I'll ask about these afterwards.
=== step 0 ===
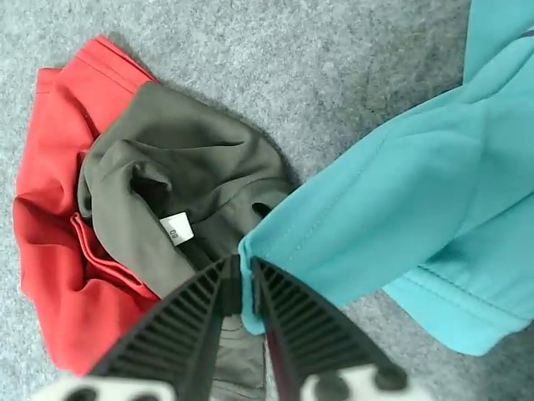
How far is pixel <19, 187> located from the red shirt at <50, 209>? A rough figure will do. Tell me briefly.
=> roughly 2 inches
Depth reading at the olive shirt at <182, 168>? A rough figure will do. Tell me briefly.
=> Roughly 9 inches.
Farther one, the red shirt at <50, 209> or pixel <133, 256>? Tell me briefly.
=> The red shirt at <50, 209> sits farther back.
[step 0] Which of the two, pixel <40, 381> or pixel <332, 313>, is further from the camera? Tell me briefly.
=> Pixel <40, 381> is further away.
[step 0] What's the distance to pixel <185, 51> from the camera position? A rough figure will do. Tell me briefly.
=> Around 10 inches.
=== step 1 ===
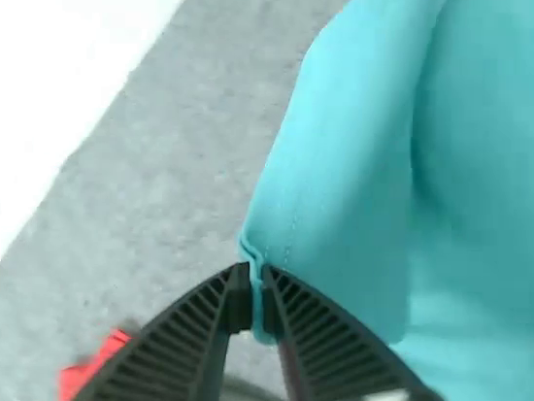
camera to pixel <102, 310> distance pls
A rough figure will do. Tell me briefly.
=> Somewhere near 15 inches.
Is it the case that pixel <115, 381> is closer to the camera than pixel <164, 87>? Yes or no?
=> Yes.
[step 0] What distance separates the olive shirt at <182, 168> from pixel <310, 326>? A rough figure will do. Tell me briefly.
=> I'd say 6 inches.
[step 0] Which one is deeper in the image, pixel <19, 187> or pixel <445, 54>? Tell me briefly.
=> Pixel <19, 187> is the more distant one.
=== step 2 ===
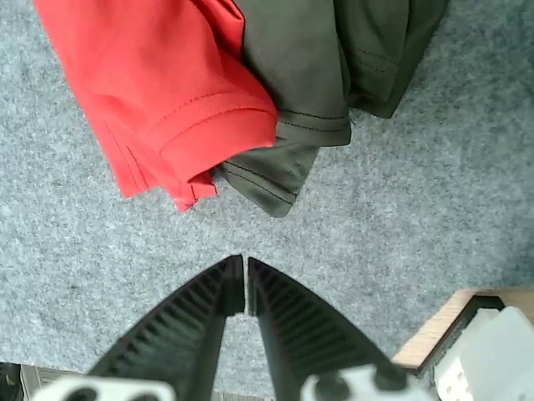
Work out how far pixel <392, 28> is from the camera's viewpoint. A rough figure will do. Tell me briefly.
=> 7 inches or so.
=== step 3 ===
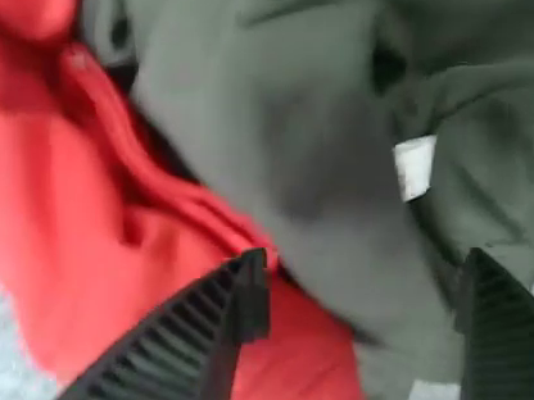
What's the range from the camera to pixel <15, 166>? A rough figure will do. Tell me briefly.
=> 6 inches, roughly.
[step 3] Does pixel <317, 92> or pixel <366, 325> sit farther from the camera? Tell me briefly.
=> Farther: pixel <366, 325>
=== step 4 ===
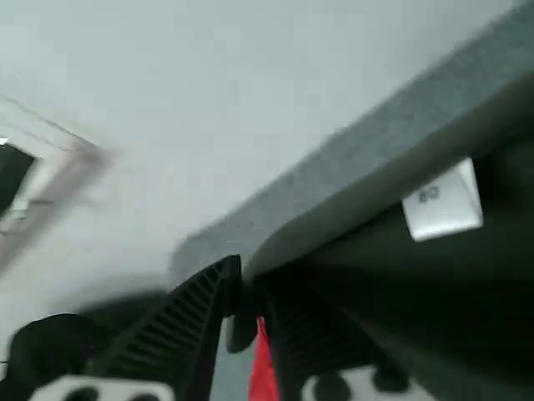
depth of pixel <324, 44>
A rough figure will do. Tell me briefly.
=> About 19 inches from the camera.
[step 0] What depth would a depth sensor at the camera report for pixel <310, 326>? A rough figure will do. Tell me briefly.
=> Close to 4 inches.
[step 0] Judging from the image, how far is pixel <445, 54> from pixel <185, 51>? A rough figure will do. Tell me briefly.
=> Roughly 6 inches.
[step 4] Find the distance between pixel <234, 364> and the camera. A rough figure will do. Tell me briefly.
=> Depth: 19 inches.
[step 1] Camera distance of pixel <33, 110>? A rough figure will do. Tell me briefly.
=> It's roughly 16 inches from the lens.
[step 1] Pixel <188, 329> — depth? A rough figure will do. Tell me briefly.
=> The camera is 4 inches from pixel <188, 329>.
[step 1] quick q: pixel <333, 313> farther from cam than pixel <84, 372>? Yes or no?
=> No.
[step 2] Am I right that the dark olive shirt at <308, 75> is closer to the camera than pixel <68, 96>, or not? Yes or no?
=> Yes.
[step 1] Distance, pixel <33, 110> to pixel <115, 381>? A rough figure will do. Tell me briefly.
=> Looks like 15 inches.
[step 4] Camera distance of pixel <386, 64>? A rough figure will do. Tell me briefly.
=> That's 20 inches.
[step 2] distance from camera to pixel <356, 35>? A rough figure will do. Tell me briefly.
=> It's about 7 inches away.
